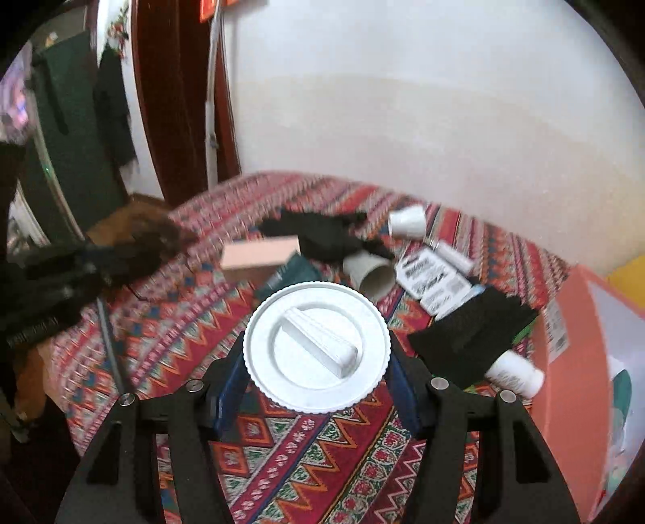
### Report the depth value at the spot at pixel (x=346, y=323).
Approximately 108 millimeters

### Report the depth value at the spot at pixel (x=323, y=421).
Approximately 218 millimeters

### Report the depth value at the spot at pixel (x=512, y=220).
Approximately 482 millimeters

